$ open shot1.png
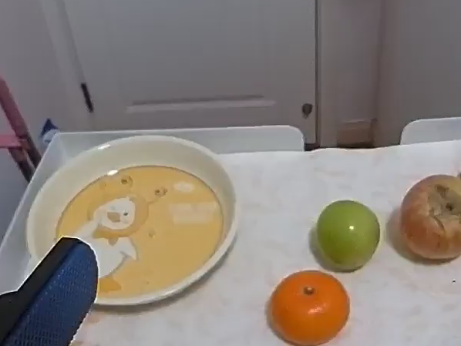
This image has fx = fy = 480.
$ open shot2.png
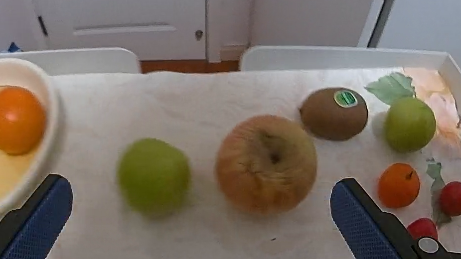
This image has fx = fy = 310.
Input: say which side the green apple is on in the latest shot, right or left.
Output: Left.
